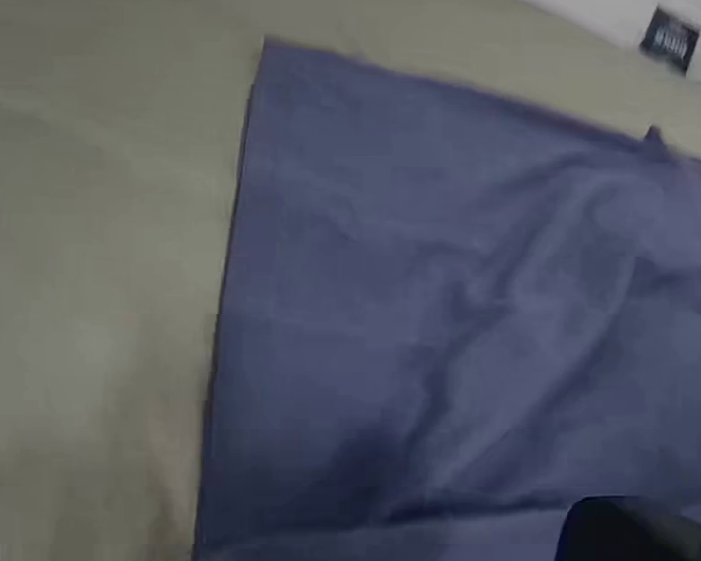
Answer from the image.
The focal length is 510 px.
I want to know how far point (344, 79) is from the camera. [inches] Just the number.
16.4
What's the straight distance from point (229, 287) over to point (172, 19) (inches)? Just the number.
13.0
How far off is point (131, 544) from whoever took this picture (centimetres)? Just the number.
16.3
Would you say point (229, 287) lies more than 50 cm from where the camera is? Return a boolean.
False
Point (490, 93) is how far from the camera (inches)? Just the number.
18.5
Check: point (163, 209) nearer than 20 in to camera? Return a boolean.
True
